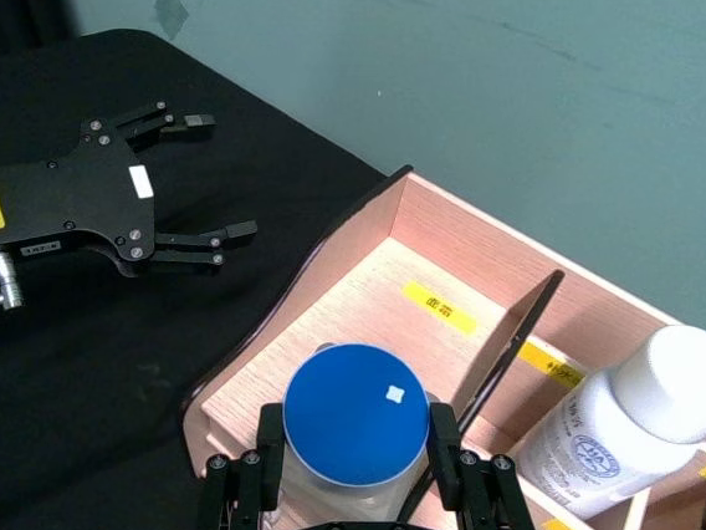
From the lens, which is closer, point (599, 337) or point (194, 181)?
point (599, 337)

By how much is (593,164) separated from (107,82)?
0.53 m

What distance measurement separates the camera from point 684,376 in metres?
0.16

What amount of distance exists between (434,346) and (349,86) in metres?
0.33

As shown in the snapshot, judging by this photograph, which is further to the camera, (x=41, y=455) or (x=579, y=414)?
(x=41, y=455)

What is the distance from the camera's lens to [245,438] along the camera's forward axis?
232 mm

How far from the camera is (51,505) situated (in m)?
0.27

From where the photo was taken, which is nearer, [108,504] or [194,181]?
[108,504]

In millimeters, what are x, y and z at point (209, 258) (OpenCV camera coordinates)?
(-79, -4, 266)

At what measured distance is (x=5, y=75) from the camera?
0.55m

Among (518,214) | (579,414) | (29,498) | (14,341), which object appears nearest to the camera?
(579,414)

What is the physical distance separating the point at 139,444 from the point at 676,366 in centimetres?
28.6

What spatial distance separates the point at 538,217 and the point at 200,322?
0.31 metres

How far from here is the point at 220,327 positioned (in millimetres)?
368

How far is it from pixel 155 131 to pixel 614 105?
323mm

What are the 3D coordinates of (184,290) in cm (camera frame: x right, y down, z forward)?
(-13.5, 2.0, 38.5)

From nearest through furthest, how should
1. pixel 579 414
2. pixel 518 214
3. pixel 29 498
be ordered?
pixel 579 414
pixel 29 498
pixel 518 214

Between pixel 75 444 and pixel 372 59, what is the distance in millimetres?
409

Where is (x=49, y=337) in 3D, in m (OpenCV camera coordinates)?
(-0.216, 0.052, 0.337)

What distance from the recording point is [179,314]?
0.37 m

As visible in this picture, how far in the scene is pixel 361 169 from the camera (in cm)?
53.5

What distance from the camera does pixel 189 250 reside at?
26.7 cm

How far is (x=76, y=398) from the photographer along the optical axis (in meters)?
0.31
